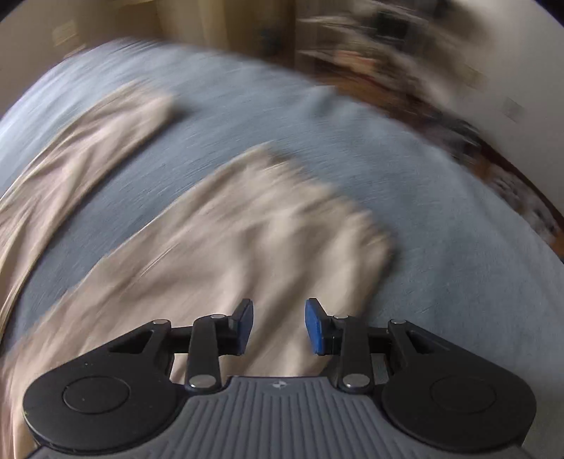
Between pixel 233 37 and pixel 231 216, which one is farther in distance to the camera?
pixel 233 37

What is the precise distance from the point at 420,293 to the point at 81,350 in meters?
0.30

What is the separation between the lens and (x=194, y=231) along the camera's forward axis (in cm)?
21.3

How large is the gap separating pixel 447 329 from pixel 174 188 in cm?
27.4

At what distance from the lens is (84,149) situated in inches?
10.21

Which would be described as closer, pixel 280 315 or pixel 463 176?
pixel 280 315

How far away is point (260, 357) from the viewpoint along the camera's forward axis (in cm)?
17.5

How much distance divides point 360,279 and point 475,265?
123 millimetres

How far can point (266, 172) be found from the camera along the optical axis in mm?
238

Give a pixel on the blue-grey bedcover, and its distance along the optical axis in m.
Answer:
(440, 230), 0.215 m

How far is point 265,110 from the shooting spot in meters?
0.28

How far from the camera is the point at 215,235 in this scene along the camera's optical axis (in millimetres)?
212

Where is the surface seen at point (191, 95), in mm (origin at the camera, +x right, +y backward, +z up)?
(-123, -301, 201)

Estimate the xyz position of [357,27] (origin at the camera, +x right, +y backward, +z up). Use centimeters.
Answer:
(28.2, -70.4, 80.5)

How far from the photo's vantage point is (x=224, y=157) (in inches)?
9.78

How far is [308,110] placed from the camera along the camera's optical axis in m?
0.28

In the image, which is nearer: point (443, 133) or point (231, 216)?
point (231, 216)

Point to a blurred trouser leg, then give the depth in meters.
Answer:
[246,230], 0.214 meters

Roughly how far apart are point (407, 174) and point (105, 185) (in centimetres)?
32.2
